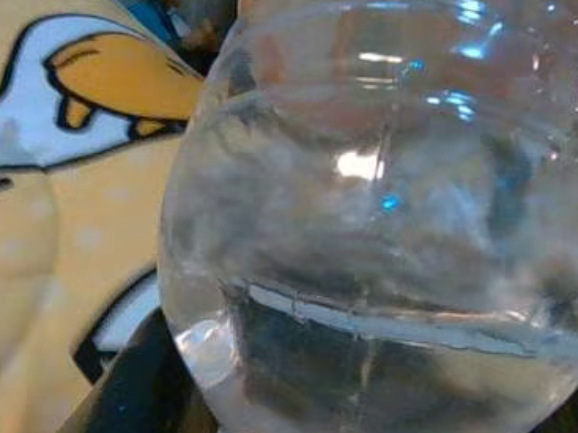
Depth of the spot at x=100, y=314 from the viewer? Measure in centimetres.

16.8

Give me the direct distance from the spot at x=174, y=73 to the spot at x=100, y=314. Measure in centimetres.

13.5

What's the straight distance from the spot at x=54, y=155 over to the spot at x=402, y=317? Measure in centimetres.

17.2

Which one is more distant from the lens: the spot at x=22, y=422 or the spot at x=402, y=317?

spot at x=22, y=422

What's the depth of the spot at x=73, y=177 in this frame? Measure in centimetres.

20.5

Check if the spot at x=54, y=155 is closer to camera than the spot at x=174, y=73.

yep

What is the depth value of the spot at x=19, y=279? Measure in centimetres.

17.2

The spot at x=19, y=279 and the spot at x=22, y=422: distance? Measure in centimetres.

4.0

